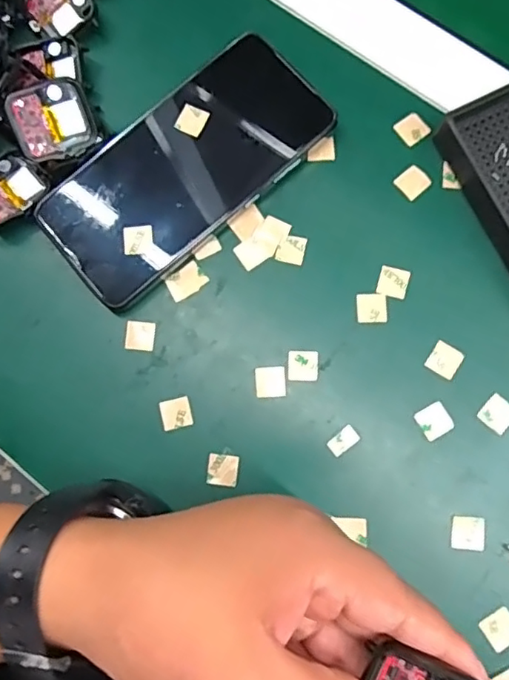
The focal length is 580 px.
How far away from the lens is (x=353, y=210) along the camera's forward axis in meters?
0.32

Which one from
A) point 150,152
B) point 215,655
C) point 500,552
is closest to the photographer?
point 215,655

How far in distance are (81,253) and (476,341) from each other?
0.22m

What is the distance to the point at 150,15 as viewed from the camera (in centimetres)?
35.0

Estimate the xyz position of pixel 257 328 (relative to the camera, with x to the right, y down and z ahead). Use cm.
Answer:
(0.2, -0.6, 31.4)

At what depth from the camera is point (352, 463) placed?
300 millimetres

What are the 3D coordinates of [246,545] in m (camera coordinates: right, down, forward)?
(-0.003, 0.070, 0.200)

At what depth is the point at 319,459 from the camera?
301 mm

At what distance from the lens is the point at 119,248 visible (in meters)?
0.31

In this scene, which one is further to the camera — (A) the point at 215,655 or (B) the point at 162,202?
(B) the point at 162,202

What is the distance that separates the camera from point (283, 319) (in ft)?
1.03

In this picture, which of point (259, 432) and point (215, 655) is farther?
point (259, 432)

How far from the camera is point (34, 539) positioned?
0.706ft

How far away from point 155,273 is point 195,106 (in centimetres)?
9.6

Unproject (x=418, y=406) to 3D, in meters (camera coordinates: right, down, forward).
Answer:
(0.085, 0.034, 0.302)

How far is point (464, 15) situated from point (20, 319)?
0.32 meters

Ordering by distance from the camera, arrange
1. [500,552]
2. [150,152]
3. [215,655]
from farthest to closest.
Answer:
[150,152] > [500,552] > [215,655]

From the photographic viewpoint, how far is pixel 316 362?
0.31 metres

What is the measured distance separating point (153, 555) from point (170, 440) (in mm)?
107

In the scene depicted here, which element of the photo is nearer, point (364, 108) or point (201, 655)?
point (201, 655)

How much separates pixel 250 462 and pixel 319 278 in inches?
4.13

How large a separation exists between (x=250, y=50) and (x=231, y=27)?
0.099 feet

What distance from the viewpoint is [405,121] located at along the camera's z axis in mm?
327
